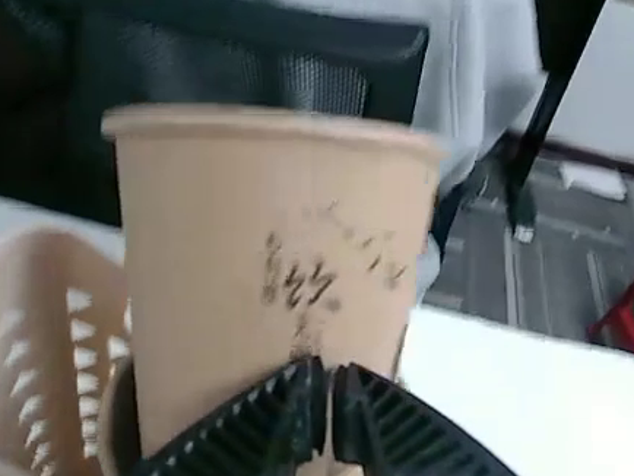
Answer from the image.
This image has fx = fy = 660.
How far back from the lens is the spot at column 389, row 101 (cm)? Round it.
Approximately 41 cm.

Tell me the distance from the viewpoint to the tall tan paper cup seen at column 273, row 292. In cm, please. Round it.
That's 14 cm.

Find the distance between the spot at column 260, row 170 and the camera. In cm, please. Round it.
It's about 13 cm away.

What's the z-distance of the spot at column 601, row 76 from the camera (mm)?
The depth is 1710 mm.

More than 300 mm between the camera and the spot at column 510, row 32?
Yes

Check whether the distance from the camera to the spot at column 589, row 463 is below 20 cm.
No

